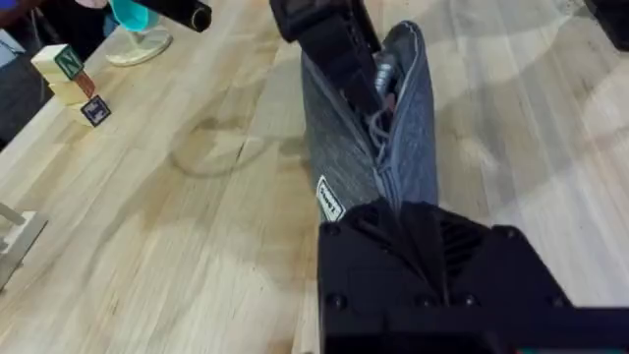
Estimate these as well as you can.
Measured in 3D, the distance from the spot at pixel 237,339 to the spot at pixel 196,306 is 1.7 inches.
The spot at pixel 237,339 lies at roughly 9.7 inches from the camera.
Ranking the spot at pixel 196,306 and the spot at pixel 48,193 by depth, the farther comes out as the spot at pixel 48,193.
